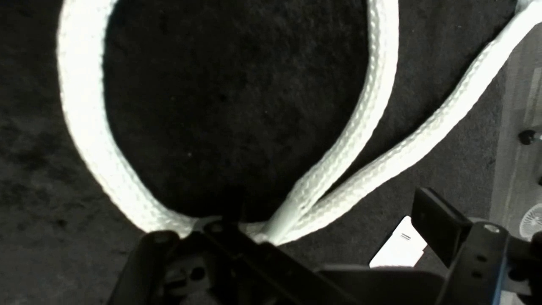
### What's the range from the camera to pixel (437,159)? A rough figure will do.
8 in

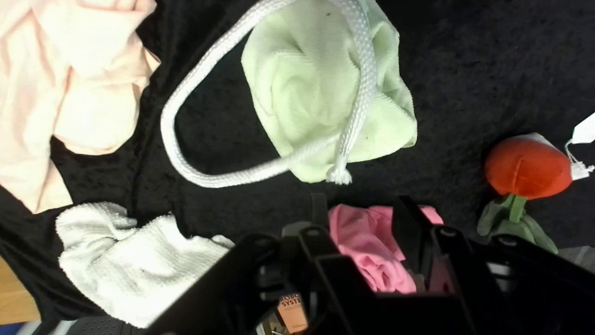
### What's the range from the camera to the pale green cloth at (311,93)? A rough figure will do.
12 in

